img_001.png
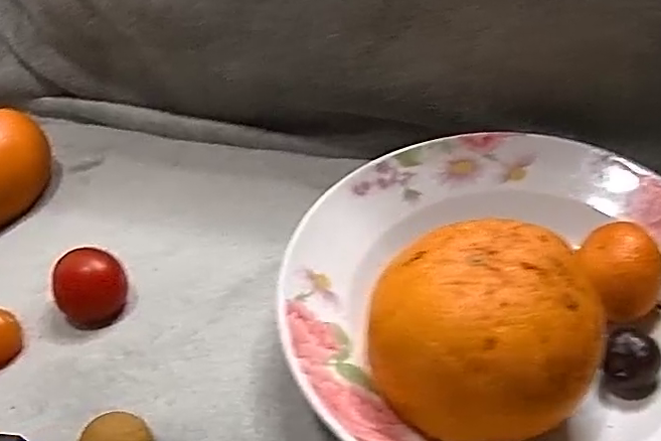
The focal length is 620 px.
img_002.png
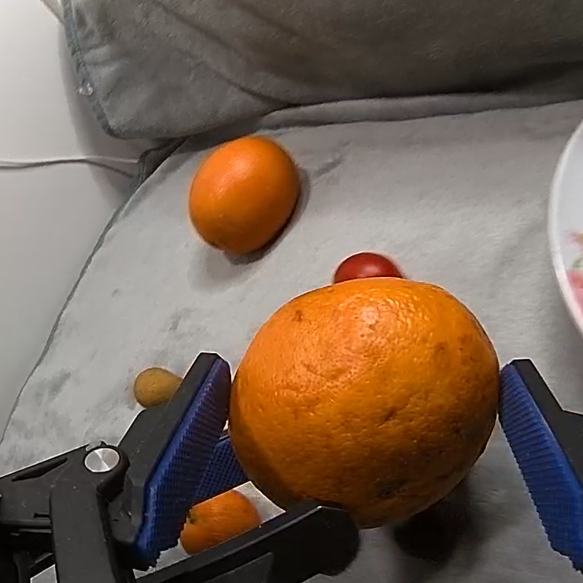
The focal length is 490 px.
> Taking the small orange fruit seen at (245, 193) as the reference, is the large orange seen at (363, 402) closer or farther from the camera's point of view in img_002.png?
closer
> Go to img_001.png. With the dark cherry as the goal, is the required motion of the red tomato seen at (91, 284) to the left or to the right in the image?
right
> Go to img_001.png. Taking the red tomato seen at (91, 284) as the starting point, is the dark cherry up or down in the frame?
down
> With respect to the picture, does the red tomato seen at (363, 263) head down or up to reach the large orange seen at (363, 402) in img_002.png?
down
